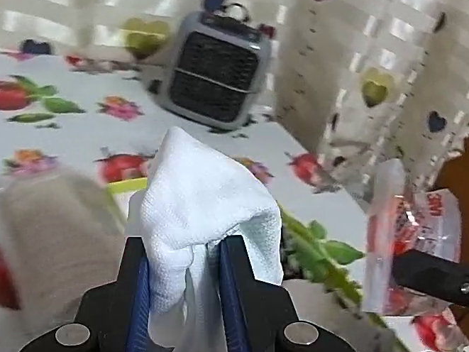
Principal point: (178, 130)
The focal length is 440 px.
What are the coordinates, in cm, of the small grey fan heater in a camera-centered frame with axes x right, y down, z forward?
(4.5, -9.5, 51.2)
